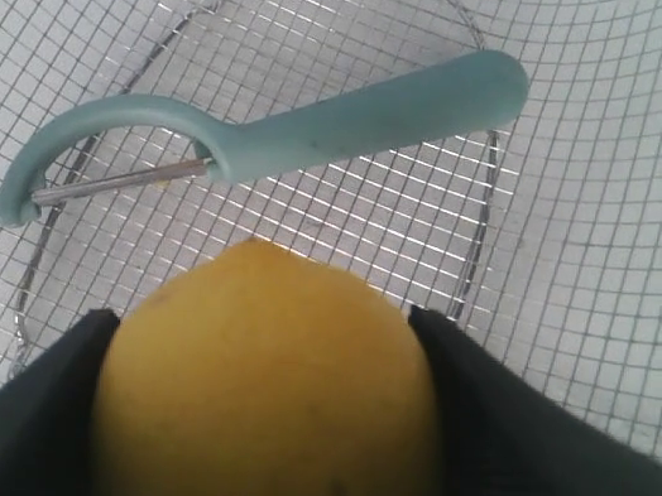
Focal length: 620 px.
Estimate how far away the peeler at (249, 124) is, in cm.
18.0
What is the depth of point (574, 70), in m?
0.19
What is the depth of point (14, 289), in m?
0.18
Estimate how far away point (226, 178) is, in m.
0.19
